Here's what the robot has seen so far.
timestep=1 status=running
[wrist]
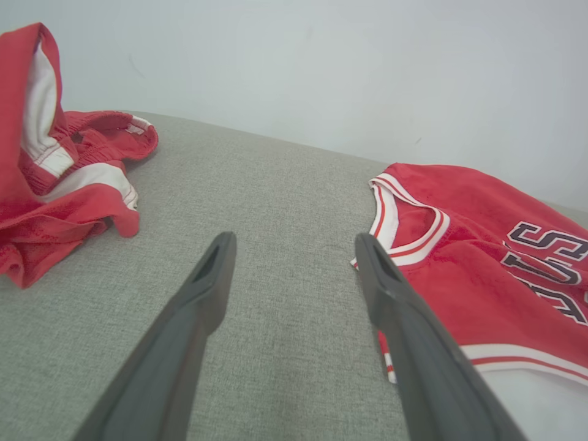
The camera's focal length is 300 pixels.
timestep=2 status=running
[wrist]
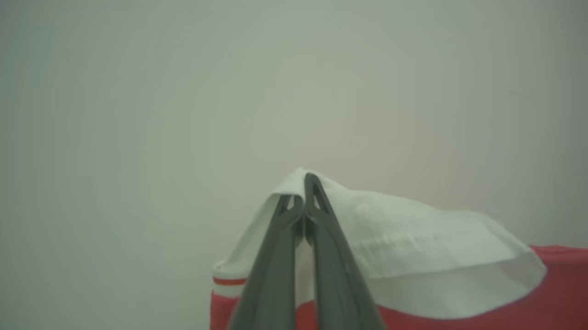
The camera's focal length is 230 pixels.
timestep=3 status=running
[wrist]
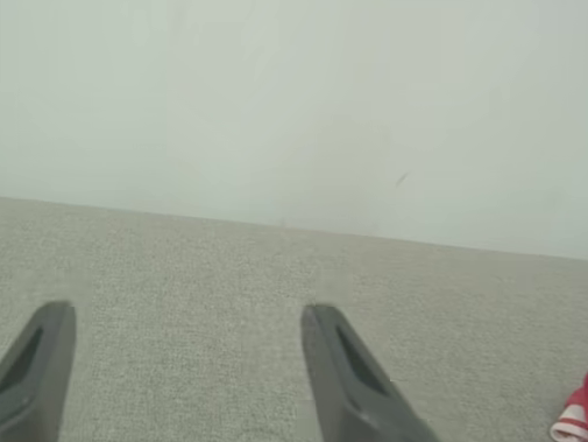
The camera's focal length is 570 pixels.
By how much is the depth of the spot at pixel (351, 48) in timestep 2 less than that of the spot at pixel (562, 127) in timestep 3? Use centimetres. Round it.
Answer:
43cm
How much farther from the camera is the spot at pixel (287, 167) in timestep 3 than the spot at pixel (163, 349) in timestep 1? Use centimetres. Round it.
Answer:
58cm
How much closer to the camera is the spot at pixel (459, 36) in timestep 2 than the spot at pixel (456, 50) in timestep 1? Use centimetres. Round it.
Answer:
22cm
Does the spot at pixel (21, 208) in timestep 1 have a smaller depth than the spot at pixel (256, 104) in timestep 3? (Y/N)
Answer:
Y
